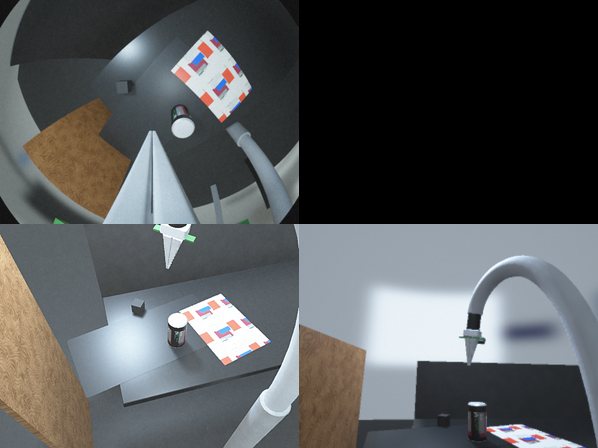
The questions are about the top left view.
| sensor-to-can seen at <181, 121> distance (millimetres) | 272 |
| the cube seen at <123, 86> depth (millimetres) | 344 |
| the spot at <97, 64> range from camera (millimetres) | 1285 |
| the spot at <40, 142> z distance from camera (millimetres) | 284 |
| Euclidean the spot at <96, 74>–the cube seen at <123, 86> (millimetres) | 1297 |
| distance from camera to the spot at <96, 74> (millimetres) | 1347 |
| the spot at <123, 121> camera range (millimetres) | 448 |
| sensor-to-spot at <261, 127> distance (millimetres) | 1195 |
